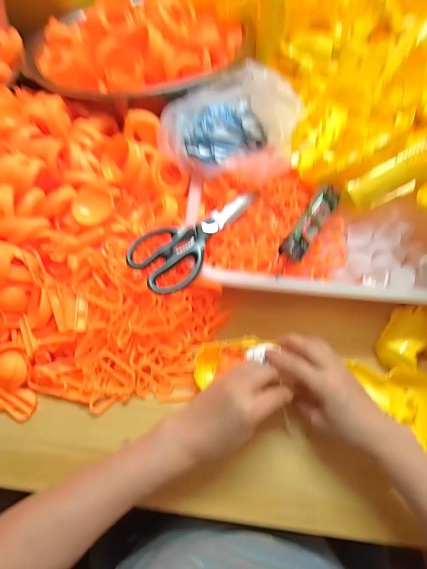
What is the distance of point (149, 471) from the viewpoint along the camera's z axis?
0.326 metres

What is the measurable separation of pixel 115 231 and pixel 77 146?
13.2 centimetres

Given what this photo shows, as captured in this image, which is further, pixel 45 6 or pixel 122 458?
pixel 45 6

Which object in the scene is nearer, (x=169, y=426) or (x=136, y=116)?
(x=169, y=426)

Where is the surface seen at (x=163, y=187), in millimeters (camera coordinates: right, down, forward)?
(-69, -133, 449)

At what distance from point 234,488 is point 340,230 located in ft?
1.124

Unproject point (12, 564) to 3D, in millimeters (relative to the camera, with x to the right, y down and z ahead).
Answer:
(-163, 228, 253)

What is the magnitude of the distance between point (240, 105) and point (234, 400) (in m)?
0.410

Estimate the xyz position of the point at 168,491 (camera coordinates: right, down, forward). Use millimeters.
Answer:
(-47, 220, 329)

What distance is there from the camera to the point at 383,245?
1.341ft

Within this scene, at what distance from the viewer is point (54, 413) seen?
41.5cm

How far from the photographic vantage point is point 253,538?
0.345 meters

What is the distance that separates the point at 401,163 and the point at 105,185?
1.240 feet

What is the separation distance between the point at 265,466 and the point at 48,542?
23.0 centimetres

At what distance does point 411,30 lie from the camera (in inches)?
18.91

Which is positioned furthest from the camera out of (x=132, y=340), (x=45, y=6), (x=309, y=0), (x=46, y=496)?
(x=45, y=6)

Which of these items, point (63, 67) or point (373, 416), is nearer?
point (373, 416)

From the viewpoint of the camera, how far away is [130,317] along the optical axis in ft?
1.337

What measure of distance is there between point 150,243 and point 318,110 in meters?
0.293

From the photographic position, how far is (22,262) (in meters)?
0.411

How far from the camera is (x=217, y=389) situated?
336 millimetres

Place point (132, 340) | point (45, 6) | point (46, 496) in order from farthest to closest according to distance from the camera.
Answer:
point (45, 6) → point (132, 340) → point (46, 496)

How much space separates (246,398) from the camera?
0.318 meters
